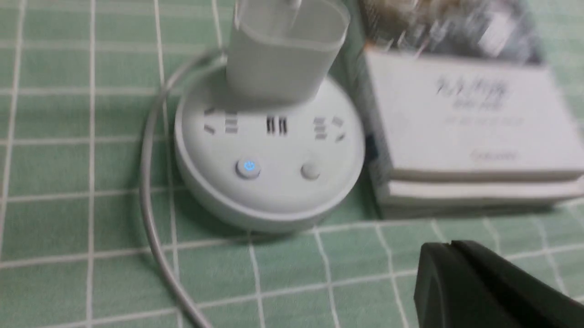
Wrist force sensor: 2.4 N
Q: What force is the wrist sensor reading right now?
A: The wrist force sensor reads 2.4 N.
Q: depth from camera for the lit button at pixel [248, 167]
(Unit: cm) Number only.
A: 26.2
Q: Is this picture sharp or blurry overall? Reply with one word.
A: Blurry
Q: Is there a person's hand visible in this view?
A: No, there is no hand in view.
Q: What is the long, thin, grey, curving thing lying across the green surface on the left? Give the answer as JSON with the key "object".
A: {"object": "cable"}
